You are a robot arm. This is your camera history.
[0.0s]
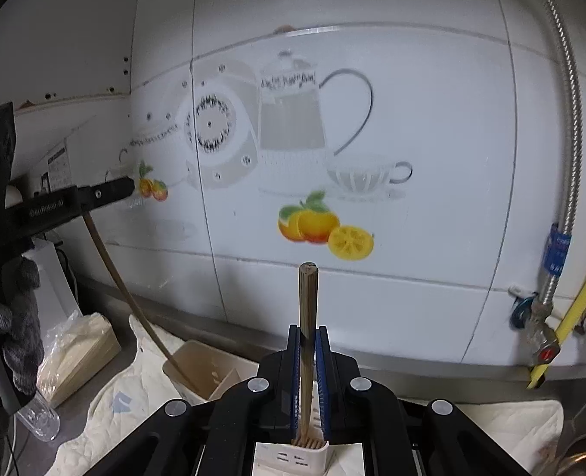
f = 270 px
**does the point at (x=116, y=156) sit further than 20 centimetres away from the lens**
yes

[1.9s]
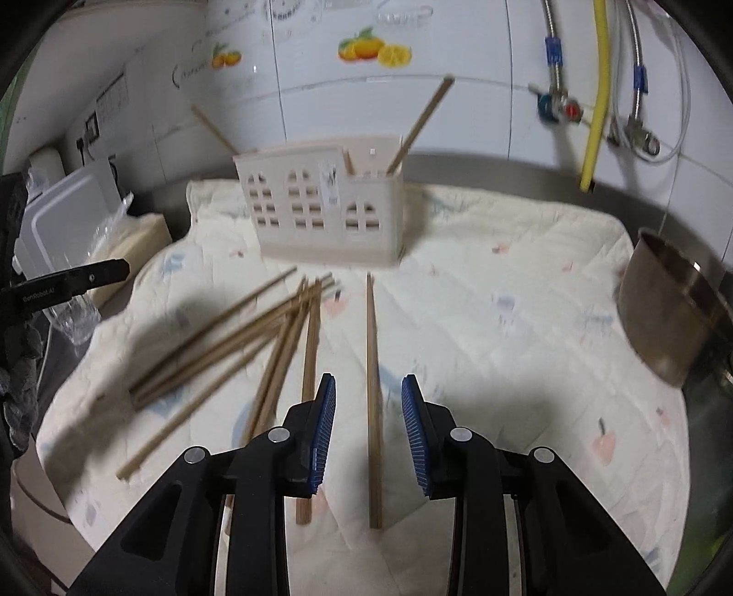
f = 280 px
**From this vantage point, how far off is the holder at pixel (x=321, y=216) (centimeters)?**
29.1

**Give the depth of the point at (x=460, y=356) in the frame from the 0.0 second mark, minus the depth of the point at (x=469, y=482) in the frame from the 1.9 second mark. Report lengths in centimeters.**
19.3

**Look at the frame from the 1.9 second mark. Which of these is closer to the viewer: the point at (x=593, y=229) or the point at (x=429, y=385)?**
point at (x=429, y=385)

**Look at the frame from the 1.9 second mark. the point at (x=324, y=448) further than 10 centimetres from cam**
no

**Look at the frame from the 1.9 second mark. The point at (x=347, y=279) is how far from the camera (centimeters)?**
30.8

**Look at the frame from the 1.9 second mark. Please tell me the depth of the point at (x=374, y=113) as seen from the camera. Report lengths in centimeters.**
32.0

